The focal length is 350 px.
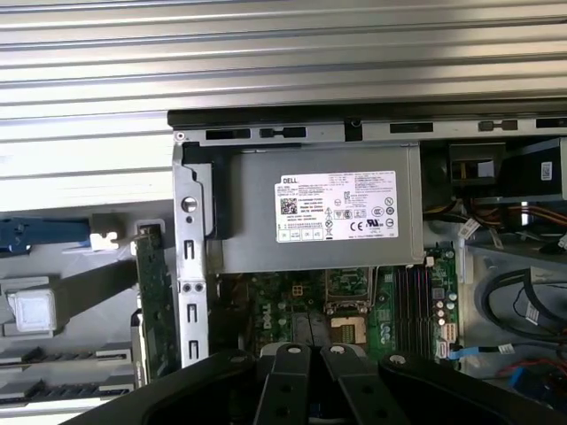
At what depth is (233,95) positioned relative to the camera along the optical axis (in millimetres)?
375

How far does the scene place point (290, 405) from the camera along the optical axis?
0.08 meters

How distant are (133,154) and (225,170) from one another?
205 mm

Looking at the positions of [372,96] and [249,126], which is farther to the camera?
[372,96]

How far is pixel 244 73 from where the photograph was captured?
375 millimetres

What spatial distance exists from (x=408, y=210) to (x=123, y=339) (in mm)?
322

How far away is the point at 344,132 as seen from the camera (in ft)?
0.70

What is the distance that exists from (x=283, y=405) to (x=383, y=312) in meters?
0.31

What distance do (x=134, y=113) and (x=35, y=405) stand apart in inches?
13.17

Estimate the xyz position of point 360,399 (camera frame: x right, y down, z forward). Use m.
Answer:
(0.018, 0.043, 0.082)

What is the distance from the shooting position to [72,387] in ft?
1.21

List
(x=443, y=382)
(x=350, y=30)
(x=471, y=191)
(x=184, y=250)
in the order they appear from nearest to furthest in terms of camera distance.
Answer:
1. (x=443, y=382)
2. (x=184, y=250)
3. (x=471, y=191)
4. (x=350, y=30)

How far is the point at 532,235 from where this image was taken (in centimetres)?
35.8

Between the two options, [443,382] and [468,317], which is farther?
[468,317]

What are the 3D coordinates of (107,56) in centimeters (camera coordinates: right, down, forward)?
(-19.1, -17.3, 37.5)

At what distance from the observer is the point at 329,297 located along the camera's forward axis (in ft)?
1.18

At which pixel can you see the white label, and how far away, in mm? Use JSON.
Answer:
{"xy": [334, 207], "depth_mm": 223}

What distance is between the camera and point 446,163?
0.23 m

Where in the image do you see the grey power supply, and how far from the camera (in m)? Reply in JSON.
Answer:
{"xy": [257, 240], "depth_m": 0.222}
